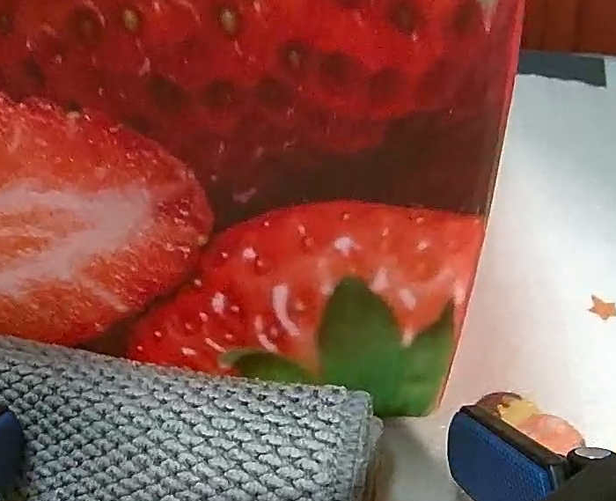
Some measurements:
| sensor-to-spot at (x=433, y=5) distance | 0.109 meters |
| deeper of the spot at (x=109, y=39) and the spot at (x=245, y=250) | The spot at (x=245, y=250) |
| camera range gap the spot at (x=536, y=389) over the spot at (x=203, y=220) | 0.050 meters |
